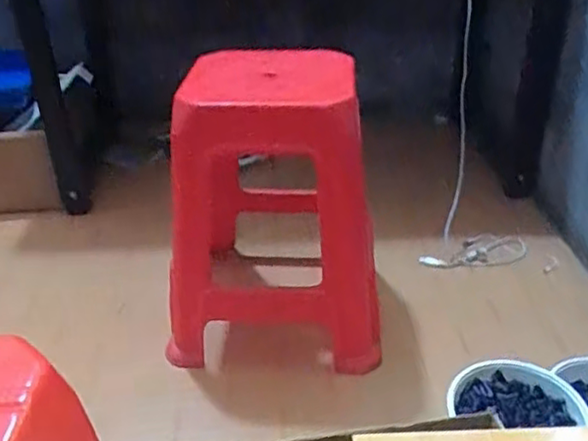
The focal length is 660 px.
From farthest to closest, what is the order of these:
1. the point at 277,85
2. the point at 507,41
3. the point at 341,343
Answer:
1. the point at 507,41
2. the point at 341,343
3. the point at 277,85

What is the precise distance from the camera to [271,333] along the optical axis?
1.143 m

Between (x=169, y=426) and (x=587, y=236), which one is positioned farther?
(x=587, y=236)

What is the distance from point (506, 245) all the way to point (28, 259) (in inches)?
44.02

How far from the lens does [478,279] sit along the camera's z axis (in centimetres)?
143.8

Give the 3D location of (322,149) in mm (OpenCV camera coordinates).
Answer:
(53, -132, 1226)

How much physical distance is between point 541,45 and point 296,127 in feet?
2.234

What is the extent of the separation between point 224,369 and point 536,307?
0.658 metres

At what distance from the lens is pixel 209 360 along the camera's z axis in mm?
1180

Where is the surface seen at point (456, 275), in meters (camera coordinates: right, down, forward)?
(0.352, 0.119, 1.447)

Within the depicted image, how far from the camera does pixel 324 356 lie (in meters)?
1.179

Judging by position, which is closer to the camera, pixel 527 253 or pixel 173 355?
pixel 173 355

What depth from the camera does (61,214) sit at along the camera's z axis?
156.1 cm

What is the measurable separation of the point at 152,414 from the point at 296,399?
271mm

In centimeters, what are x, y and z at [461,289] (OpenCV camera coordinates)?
(35.7, 14.7, 143.3)

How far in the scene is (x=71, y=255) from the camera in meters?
1.575

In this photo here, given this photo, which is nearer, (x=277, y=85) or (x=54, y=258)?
(x=277, y=85)

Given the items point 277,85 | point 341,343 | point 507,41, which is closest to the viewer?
point 277,85

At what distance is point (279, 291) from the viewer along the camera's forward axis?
1.103 m

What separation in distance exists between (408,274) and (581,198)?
46.6cm

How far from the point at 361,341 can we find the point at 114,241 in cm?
72.3

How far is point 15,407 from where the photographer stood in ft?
1.492

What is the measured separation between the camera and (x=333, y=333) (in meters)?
1.169
